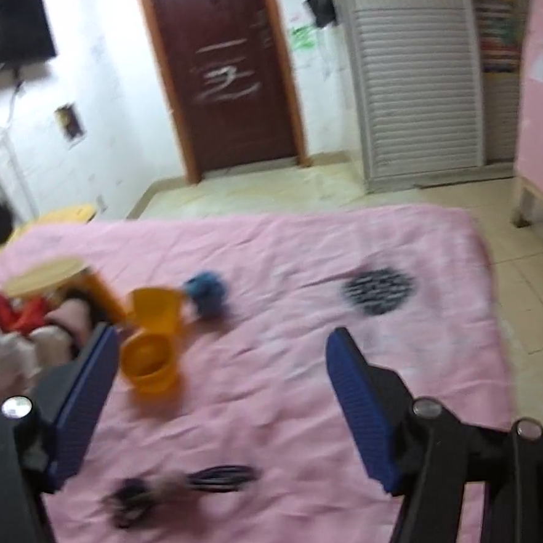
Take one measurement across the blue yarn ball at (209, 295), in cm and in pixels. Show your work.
Physical size ≈ 3.6 cm
Edge pixels: (197, 274), (221, 316)
Size in the image = √((221 − 197)² + (316 − 274)²) = 48 px
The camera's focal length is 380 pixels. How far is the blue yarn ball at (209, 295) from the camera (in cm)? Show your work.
Depth = focal length × physical size ÷ size in the image = 380 × 3.6 ÷ 48 = 28.5 cm
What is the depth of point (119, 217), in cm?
230.0
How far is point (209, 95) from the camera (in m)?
2.54
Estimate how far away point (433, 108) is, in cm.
175.0
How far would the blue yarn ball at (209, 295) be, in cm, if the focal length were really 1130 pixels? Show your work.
Depth = focal length × physical size ÷ size in the image = 1130 × 3.6 ÷ 48 = 84.8 cm
